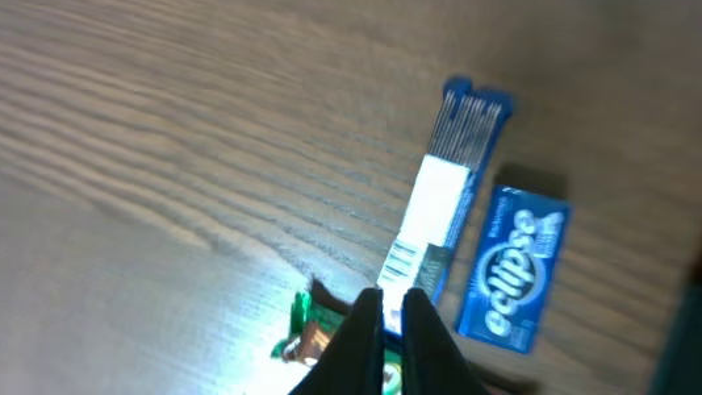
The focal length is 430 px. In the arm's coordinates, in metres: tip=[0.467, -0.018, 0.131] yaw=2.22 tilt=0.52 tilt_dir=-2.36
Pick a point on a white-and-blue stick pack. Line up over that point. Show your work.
White-and-blue stick pack: at (441, 206)
Spot straight below the gripper: (407, 239)
Gap right in the picture ≈ 0.018 m
Gap up in the picture ≈ 0.017 m
Picture right, in the arm's axes = (cos(yaw), sin(yaw)) = (cos(2.22), sin(2.22)) = (-0.605, 0.797)
Picture up, in the arm's axes = (-sin(yaw), cos(yaw)) = (-0.797, -0.605)
Move = gap right · picture right + gap up · picture up = 0.018 · (-0.605, 0.797) + 0.017 · (-0.797, -0.605) = (-0.024, 0.004) m
Goal = tip + move = (0.467, -0.018) + (-0.024, 0.004) = (0.443, -0.014) m
Length of the move = √((-0.024)² + 0.004²) = 0.024 m
Lined up before moving (within 0.02 m)? 0.024 ≥ 0.02, so no
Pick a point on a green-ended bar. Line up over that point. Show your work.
Green-ended bar: at (310, 329)
Spot straight below the gripper: (407, 239)
Gap right in the picture ≈ -0.049 m
Gap up in the picture ≈ -0.048 m
Picture right, in the arm's axes = (cos(yaw), sin(yaw)) = (cos(2.22), sin(2.22)) = (-0.605, 0.797)
Picture up, in the arm's axes = (-sin(yaw), cos(yaw)) = (-0.797, -0.605)
Move = gap right · picture right + gap up · picture up = -0.049 · (-0.605, 0.797) + (-0.048) · (-0.797, -0.605) = (0.068, -0.010) m
Goal = tip + move = (0.467, -0.018) + (0.068, -0.010) = (0.535, -0.028) m
Length of the move = √(0.068² + (-0.010)²) = 0.069 m
Lined up before moving (within 0.02 m)? 0.069 ≥ 0.02, so no
